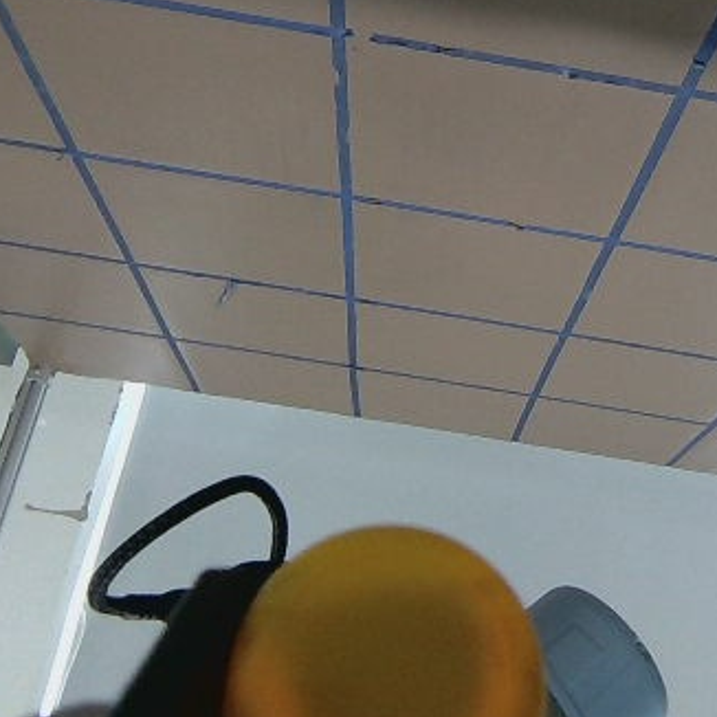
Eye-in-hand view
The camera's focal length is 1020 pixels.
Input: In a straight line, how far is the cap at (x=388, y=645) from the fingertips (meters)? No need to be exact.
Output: 0.04m
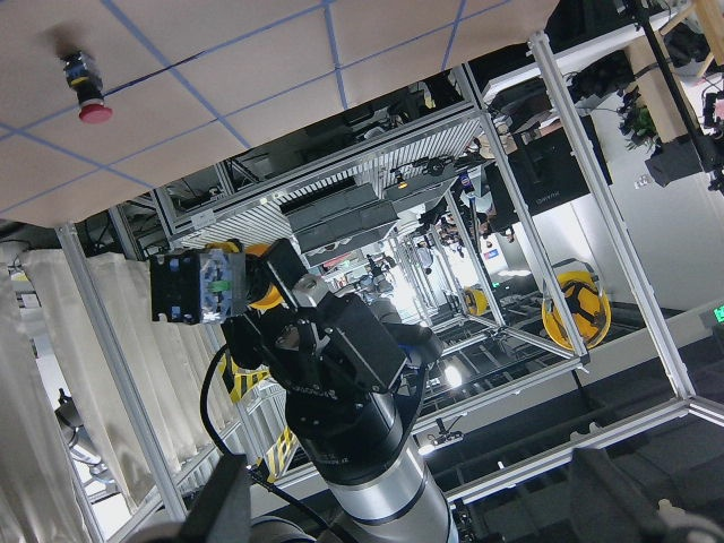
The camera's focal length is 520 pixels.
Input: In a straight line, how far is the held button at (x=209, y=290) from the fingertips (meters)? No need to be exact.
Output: 0.21m
